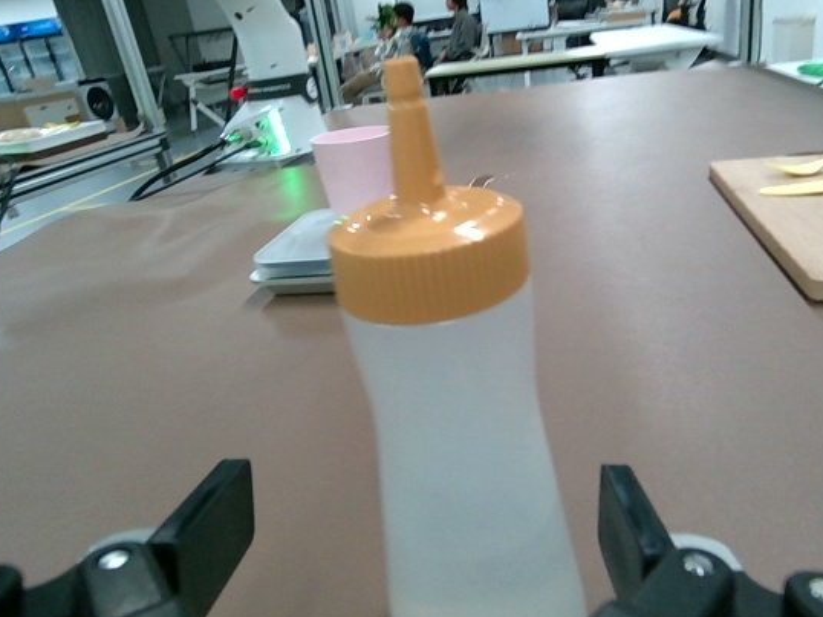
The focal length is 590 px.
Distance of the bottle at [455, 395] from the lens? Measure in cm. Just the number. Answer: 14.6
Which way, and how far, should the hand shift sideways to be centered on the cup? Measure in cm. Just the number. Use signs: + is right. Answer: -8.6
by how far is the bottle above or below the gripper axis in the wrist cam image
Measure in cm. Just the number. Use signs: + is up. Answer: 2.8
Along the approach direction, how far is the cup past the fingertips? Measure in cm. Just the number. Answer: 35.6
